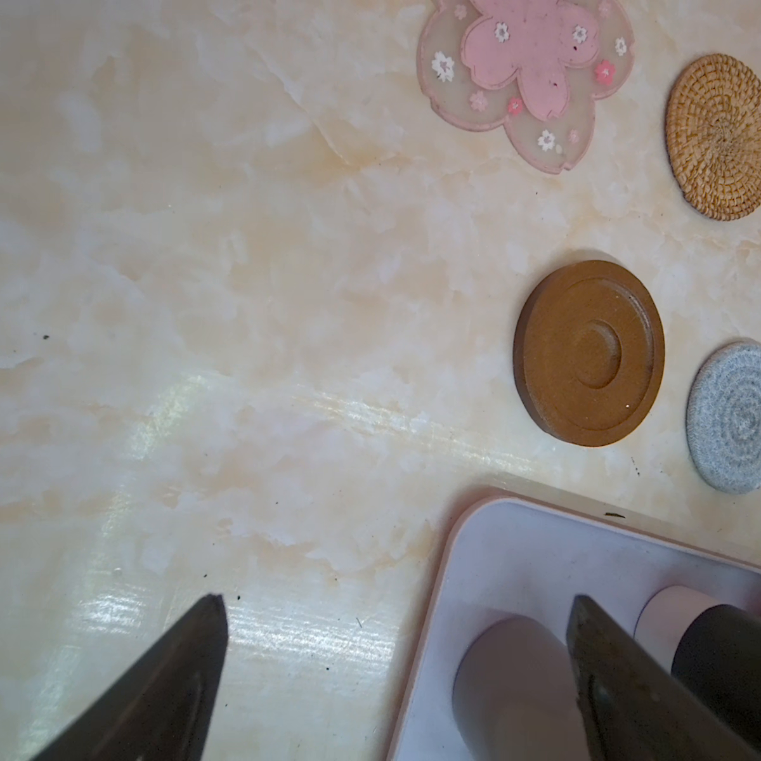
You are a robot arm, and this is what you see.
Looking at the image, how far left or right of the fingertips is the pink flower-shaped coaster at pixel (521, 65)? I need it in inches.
Something like 3.1 in right.
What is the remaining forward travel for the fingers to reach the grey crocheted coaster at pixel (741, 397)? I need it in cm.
20.8 cm.
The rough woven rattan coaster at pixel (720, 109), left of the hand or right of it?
I'm going with right.
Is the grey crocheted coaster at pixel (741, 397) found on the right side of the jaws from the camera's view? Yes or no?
yes
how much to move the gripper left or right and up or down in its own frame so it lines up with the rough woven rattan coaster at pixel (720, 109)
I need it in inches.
It's 9.2 in right and 4.3 in up.
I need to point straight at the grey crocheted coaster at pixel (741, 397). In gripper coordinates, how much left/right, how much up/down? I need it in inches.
It's 10.2 in right and 2.7 in down.
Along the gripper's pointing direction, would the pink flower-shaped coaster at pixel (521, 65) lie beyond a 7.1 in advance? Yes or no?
yes
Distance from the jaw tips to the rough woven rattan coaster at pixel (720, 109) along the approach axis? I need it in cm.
About 28.4 cm.
